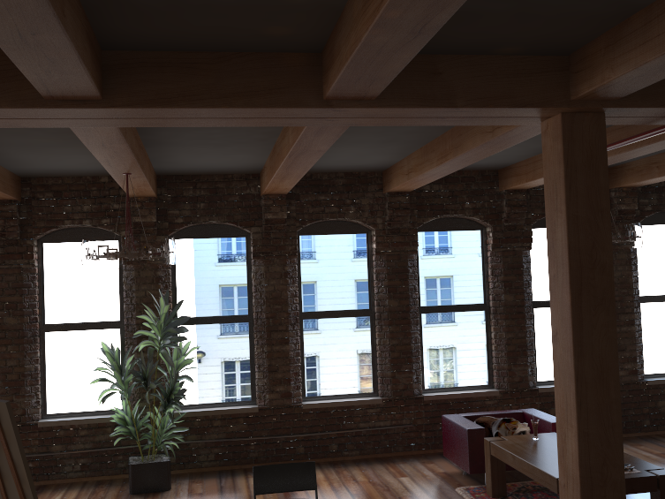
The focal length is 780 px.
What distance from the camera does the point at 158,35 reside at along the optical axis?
3939 mm

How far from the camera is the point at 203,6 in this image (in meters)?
3.55

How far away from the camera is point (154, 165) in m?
8.22

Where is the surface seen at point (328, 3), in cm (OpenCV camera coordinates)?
(-2, -112, 356)

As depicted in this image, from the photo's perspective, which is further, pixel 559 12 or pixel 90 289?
pixel 90 289

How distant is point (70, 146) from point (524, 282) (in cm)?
559

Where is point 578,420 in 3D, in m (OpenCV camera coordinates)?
(1.46, 1.02, 4.62)

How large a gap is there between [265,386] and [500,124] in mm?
5107

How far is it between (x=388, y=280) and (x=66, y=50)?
6.48m

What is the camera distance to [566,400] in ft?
15.6

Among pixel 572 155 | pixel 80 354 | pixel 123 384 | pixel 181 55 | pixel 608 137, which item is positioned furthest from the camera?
pixel 80 354

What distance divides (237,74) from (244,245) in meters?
5.16

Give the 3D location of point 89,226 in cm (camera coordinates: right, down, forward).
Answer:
(-273, -26, 883)

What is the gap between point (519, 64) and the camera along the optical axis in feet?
14.9

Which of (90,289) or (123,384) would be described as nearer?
(123,384)

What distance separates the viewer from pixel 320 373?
9375 millimetres

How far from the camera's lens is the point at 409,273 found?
31.0 ft

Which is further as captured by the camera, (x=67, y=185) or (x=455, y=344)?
(x=455, y=344)

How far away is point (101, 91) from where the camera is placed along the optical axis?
4061 millimetres

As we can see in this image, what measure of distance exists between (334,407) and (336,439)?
0.37 m

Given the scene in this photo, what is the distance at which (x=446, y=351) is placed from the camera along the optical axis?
9.64 m

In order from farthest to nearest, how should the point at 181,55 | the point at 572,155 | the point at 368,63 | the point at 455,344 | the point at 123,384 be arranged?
the point at 455,344 > the point at 123,384 > the point at 572,155 > the point at 181,55 > the point at 368,63

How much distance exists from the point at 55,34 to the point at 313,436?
688cm
